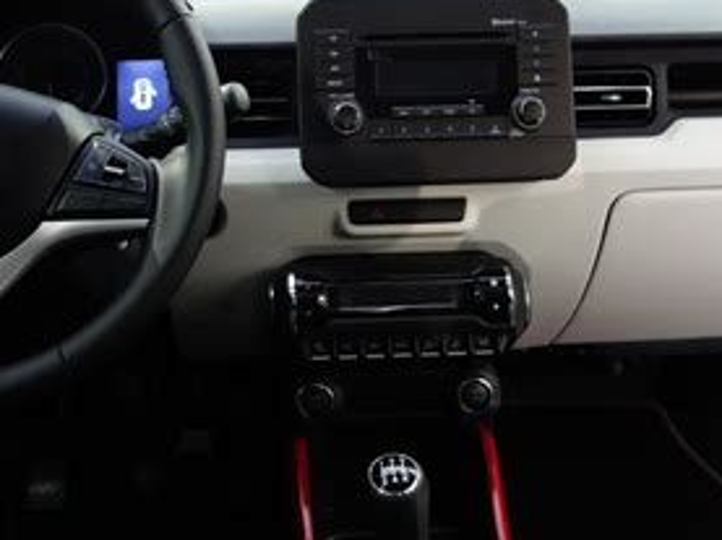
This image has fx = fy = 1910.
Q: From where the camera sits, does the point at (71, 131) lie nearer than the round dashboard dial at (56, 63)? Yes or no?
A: Yes.
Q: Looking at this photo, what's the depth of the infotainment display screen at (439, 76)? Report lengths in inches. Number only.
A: 68.9
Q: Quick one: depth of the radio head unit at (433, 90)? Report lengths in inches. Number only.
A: 68.9
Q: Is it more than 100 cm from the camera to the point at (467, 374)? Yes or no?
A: Yes.
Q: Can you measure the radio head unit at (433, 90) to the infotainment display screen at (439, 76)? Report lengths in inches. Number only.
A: 0.5
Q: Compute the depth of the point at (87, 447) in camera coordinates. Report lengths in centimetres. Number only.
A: 216.8
